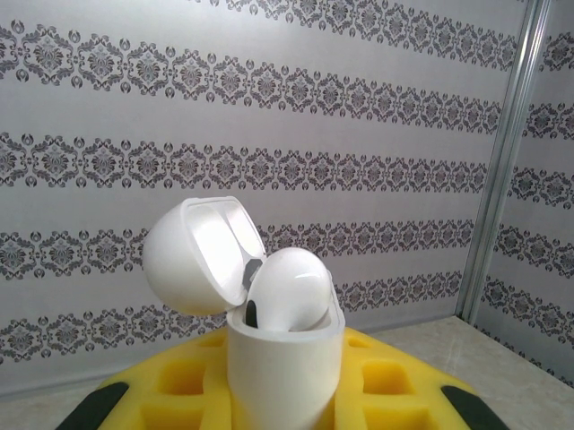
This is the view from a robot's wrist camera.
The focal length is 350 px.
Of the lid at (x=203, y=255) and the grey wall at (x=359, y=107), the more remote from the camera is the grey wall.
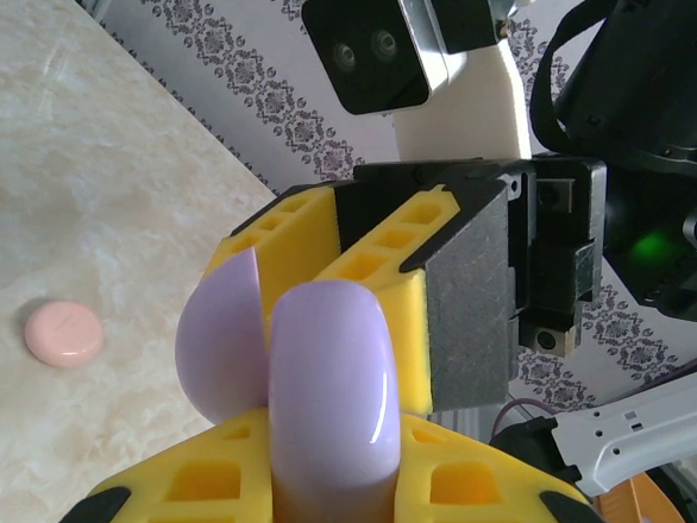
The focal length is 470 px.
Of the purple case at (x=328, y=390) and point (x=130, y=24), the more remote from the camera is point (x=130, y=24).
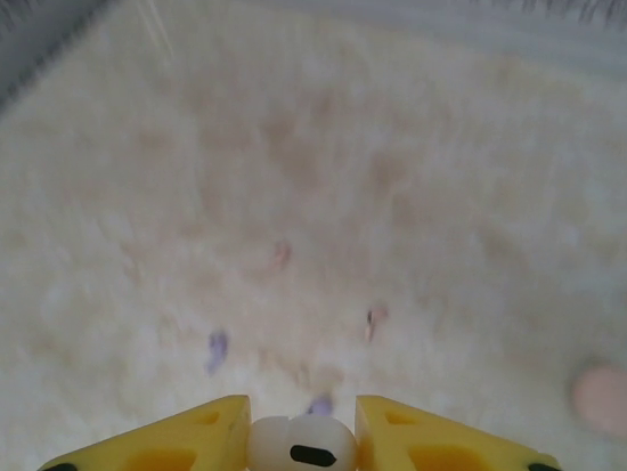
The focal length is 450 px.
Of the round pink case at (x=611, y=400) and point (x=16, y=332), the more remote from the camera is point (x=16, y=332).
